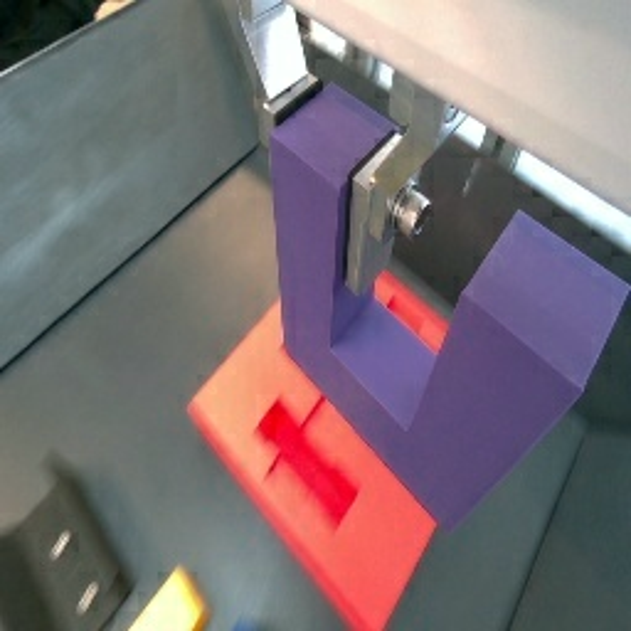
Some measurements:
From the viewpoint of this photo, the spot at (89,227) is 50.0 centimetres away.
The distance from the camera to the spot at (580,457) is 40.1 centimetres.
Seen from the camera, the spot at (168,287) lies at a depth of 50.8 centimetres.
The depth at the spot at (506,578) is 36.3 centimetres.
The range from the camera to the spot at (274,326) is 41.9 centimetres.
The spot at (144,415) appears at a camera distance of 43.4 centimetres.
The actual distance between the spot at (274,326) and the spot at (168,287) is close to 17.7 centimetres.
In camera coordinates, the spot at (218,504) has a depth of 39.4 centimetres.
